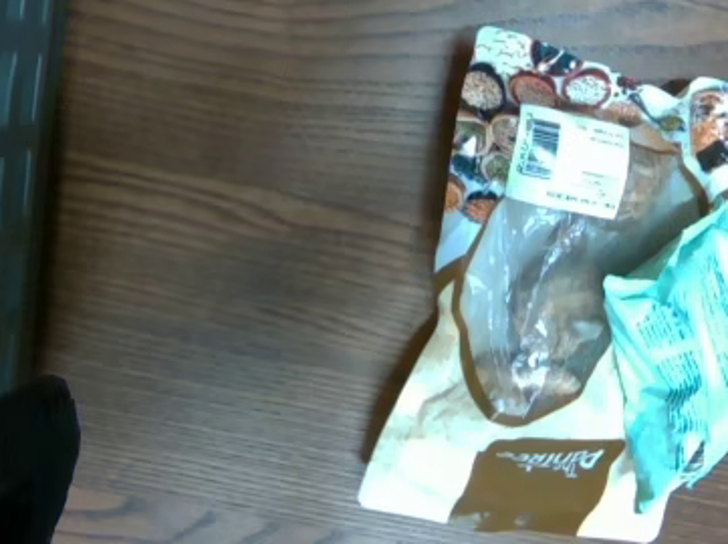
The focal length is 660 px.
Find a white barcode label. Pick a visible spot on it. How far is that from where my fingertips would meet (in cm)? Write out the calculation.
Where the fingertips would meet: at (406, 415), depth ≈ 9.5 cm
White barcode label: at (567, 172), depth ≈ 27.5 cm
Ahead = object depth − fingertip depth = 27.5 − 9.5 = 18.0 cm
Right of the fingertips ≈ 6.6 cm
Down from the fingertips ≈ -3.9 cm
Total distance = √(ahead² + right² + down²) = √(18.0² + 6.6² + (-3.9)²) = 19.6 cm
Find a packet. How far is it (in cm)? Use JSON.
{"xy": [577, 399], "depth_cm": 29.3}
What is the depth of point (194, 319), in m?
0.307
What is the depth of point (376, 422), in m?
0.318
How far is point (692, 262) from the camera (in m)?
0.279
